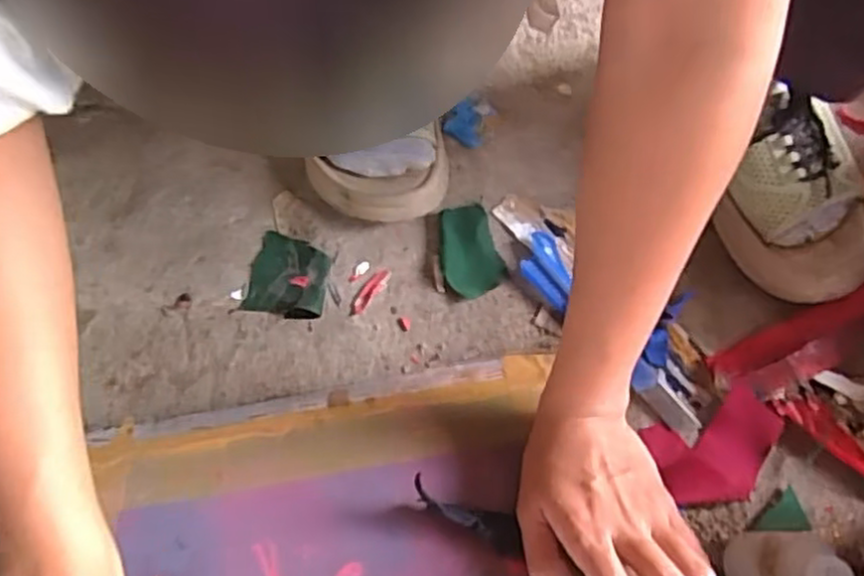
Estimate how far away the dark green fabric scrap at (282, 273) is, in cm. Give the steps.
Opposite edges: (302, 239), (280, 315)
True size ~ 5.8 cm
Size in the image = sqrt((302 - 280)**2 + (315 - 239)**2) = 79 px
Focal length ~ 730 px
Distance from the camera = focal length * true size / size in the image = 730 * 5.8 / 79 = 53.6 cm
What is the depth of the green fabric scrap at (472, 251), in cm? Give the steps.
Opposite edges: (472, 203), (472, 299)
True size ~ 7.0 cm
Size in the image = 299 - 203 = 96 px
Distance from the camera = focal length * true size / size in the image = 730 * 7.0 / 96 = 53.2 cm
